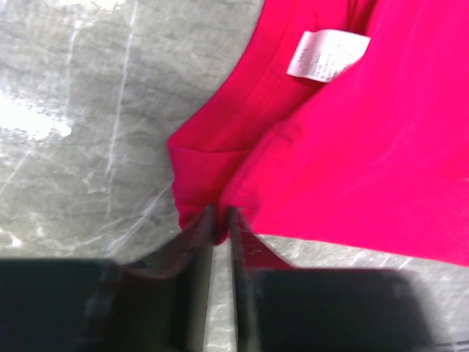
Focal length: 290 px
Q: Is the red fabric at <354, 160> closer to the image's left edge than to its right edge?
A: no
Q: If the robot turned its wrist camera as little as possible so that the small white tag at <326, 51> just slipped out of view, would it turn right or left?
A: left
